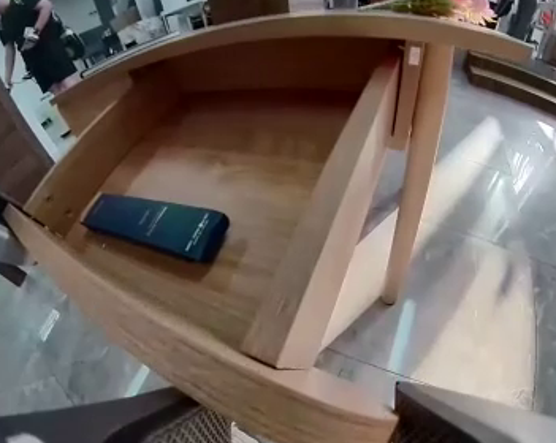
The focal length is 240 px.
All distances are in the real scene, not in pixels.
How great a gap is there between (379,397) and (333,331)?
0.15 meters

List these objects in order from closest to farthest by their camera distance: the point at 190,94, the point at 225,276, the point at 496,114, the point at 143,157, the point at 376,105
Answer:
the point at 376,105 → the point at 225,276 → the point at 143,157 → the point at 190,94 → the point at 496,114

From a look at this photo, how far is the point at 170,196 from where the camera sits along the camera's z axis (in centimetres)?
24.3

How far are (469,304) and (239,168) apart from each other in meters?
0.51

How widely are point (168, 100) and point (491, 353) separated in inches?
28.49

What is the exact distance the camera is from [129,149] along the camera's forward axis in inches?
12.62

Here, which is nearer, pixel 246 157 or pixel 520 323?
pixel 246 157

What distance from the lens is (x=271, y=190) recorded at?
0.692 feet

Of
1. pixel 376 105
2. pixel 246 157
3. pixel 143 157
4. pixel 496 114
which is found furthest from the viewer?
pixel 496 114

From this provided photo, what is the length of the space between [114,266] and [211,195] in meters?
0.12

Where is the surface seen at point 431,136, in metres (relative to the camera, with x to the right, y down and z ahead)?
(0.160, -0.097, 0.223)

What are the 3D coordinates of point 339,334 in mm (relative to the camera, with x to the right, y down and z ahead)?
(114, 212, 402)

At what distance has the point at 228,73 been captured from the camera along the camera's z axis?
31.3 centimetres

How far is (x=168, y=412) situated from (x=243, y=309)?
96 mm

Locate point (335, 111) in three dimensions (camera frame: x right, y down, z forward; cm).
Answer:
(5.9, -12.2, 25.2)

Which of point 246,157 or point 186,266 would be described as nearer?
point 186,266

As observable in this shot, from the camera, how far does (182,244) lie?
182 mm

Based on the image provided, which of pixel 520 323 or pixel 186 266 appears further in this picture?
pixel 520 323

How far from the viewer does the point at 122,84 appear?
301 millimetres

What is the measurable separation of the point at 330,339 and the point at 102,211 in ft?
1.33

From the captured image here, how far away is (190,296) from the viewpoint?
0.17 meters

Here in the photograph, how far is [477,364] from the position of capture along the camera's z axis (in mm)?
296

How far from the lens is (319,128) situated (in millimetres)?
242
